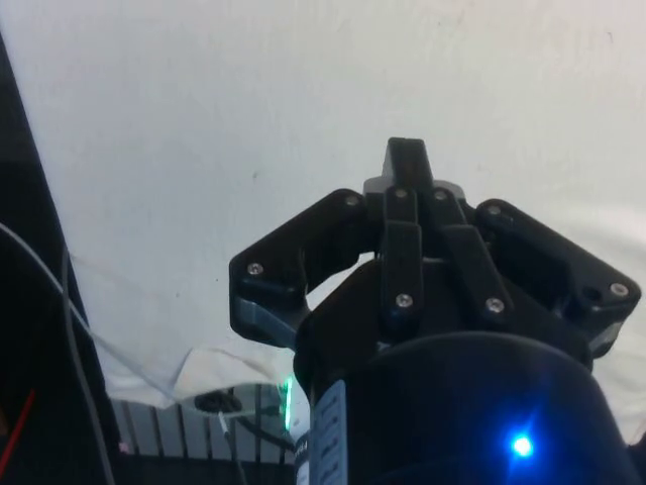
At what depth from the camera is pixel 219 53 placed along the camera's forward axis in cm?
55.9

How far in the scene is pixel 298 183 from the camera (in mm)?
653

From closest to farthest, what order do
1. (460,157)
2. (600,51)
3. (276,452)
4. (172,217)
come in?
1. (600,51)
2. (460,157)
3. (172,217)
4. (276,452)

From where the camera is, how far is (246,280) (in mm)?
156

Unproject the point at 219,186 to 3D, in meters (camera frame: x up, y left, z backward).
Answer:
(0.072, 0.114, -0.661)

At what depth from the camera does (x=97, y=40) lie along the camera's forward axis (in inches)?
21.93

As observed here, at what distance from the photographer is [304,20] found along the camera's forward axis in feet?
1.758

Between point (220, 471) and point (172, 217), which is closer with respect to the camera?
point (172, 217)

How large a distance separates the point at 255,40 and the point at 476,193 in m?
0.274

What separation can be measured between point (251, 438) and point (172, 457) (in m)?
0.163

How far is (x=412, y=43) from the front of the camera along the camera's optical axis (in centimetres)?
54.5

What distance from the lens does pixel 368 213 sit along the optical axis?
18.4 centimetres

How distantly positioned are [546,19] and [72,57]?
423 millimetres

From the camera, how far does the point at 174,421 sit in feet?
3.223

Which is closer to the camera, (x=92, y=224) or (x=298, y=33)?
(x=298, y=33)

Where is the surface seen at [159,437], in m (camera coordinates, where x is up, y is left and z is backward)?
(-0.301, 0.271, -1.015)

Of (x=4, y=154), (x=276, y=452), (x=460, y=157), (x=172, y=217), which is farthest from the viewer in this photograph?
(x=4, y=154)

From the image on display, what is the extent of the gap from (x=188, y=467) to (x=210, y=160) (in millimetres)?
644

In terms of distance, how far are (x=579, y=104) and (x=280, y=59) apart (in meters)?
0.281

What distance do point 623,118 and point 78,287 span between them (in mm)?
656

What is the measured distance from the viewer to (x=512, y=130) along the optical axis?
23.59 inches

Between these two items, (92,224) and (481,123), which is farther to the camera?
(92,224)

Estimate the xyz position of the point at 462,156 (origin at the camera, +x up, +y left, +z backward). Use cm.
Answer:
(9.8, -13.9, -62.1)
